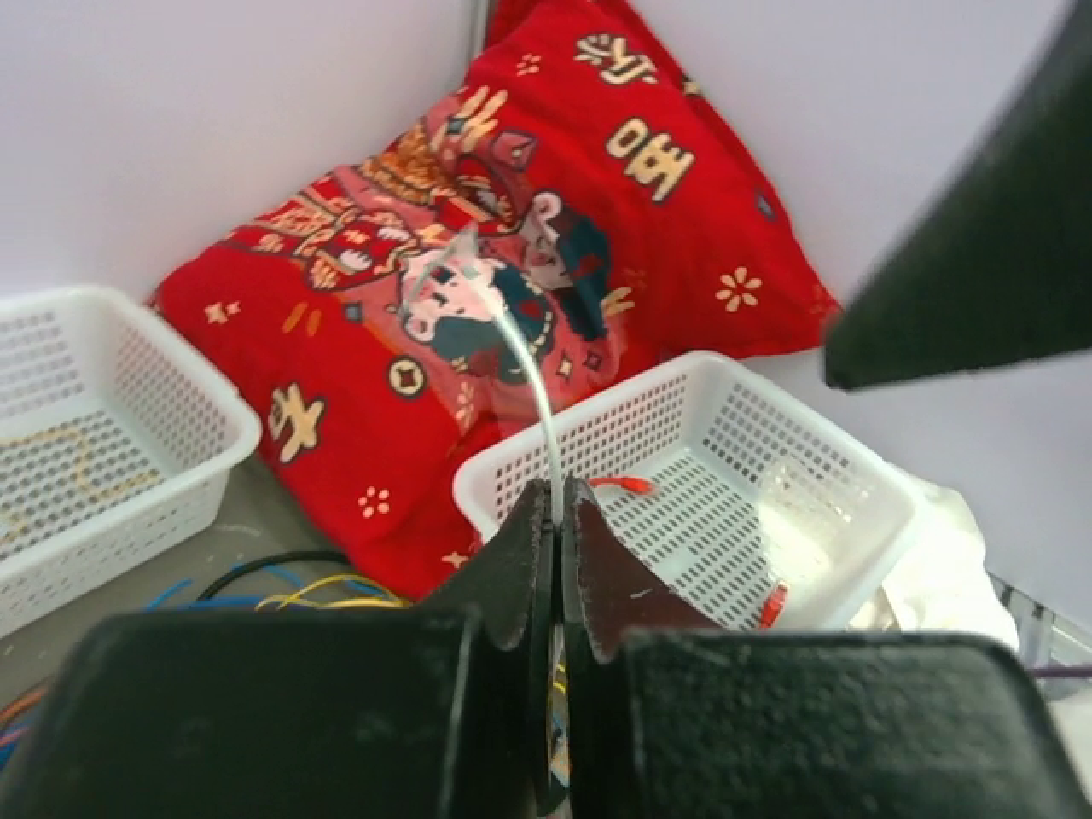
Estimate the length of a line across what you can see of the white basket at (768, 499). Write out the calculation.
Real size ~ 26.9 cm
Edges: (599, 394), (872, 593)
Size in pixels = sqrt((872 - 599)**2 + (593 - 394)**2) = 338 px
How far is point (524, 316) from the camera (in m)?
0.627
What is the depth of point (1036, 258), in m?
0.110
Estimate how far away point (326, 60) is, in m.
0.643
